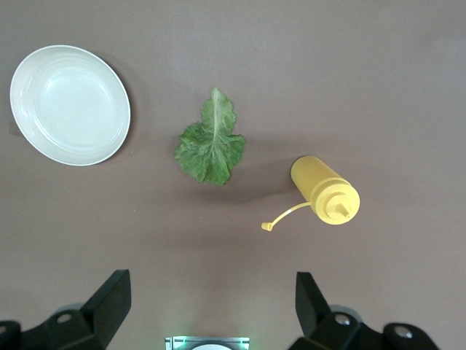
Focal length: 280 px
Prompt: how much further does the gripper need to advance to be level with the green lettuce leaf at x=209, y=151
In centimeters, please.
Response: roughly 35.5 cm

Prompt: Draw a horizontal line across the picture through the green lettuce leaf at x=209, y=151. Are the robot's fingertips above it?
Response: no

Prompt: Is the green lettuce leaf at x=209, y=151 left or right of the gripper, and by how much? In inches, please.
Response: 1.2 in to the left

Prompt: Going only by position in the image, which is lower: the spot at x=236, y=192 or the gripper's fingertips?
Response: the gripper's fingertips

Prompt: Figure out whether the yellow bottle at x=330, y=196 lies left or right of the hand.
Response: right

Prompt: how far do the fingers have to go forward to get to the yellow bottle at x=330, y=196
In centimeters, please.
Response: roughly 21.2 cm

